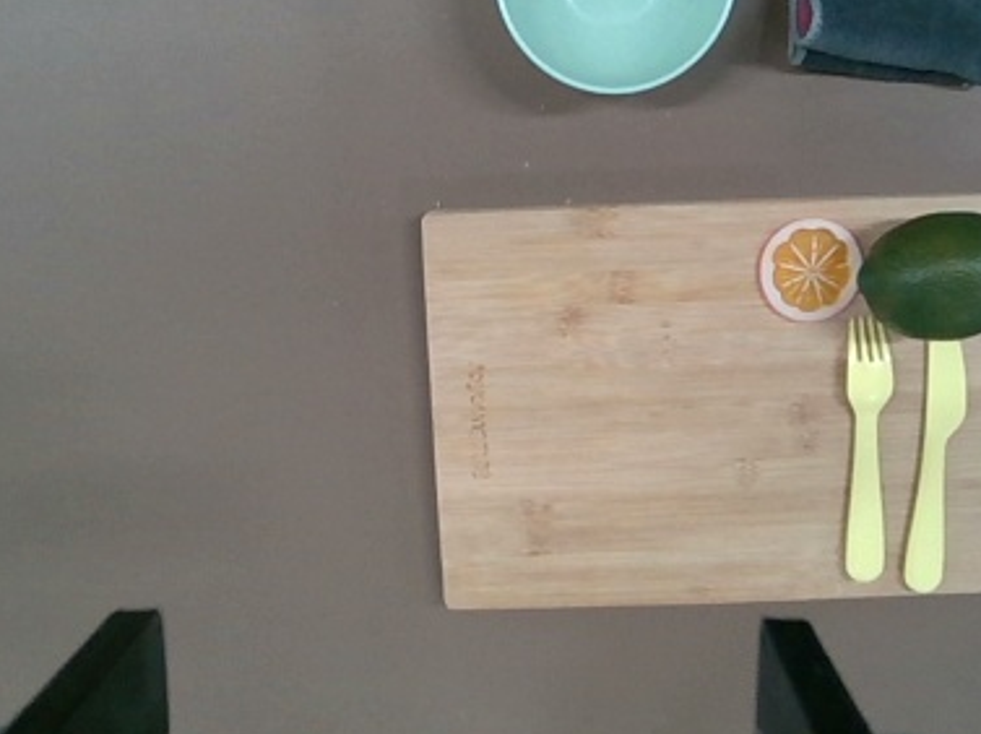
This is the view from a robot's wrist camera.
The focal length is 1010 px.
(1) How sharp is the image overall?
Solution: The image is slightly soft, but the main objects are still easy to make out.
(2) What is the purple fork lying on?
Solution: The fork is yellow; it's on a wooden board.
(3) Determine the left-right offset of the orange slice at (807, 271) from the fingertips. Tell me briefly.
Solution: Roughly 6.4 inches to the right.
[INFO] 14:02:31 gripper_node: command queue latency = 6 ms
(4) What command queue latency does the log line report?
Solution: 6 ms
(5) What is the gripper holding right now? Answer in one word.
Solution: Nothing
